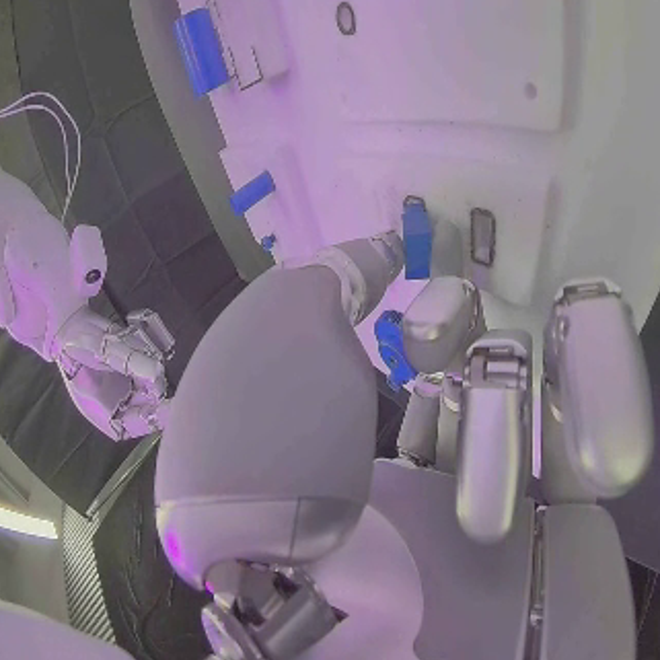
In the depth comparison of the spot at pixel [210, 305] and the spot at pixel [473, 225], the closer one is the spot at pixel [473, 225].
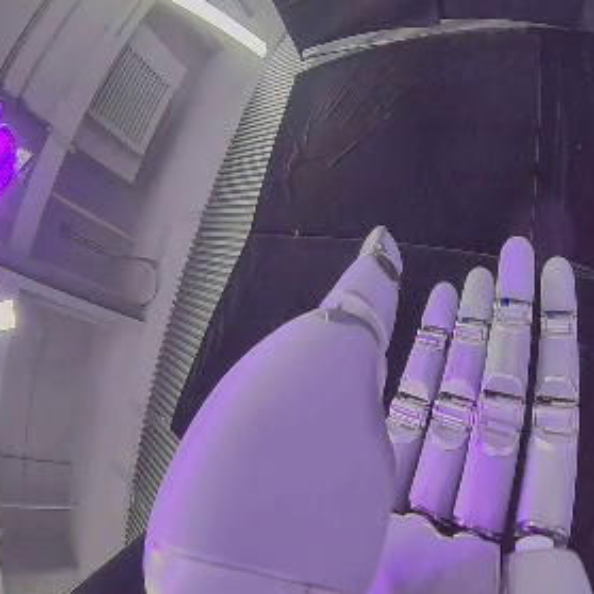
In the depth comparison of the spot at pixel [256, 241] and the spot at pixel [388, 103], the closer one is the spot at pixel [388, 103].
